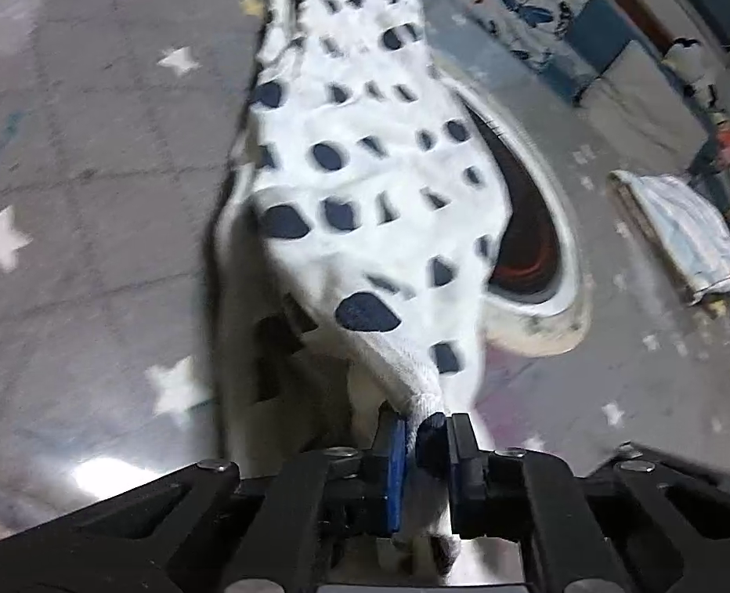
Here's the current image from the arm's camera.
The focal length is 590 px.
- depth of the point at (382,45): 44.7 cm.
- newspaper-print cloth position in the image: No newspaper-print cloth in this image.
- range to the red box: No red box in this image.
